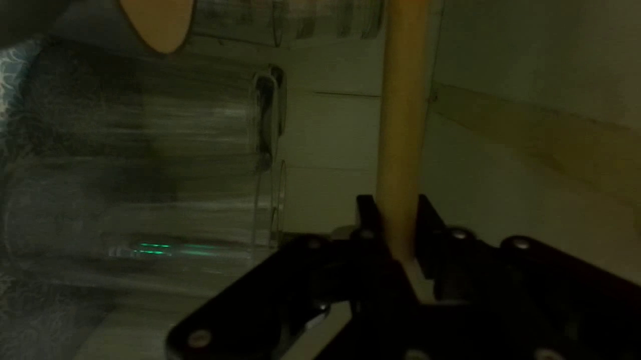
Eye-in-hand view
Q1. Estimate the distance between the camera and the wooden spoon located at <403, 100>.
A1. about 5.3 in

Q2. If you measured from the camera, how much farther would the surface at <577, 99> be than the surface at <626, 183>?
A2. about 1.2 in

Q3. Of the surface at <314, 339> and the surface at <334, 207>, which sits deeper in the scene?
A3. the surface at <334, 207>

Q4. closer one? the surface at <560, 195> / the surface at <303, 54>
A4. the surface at <560, 195>

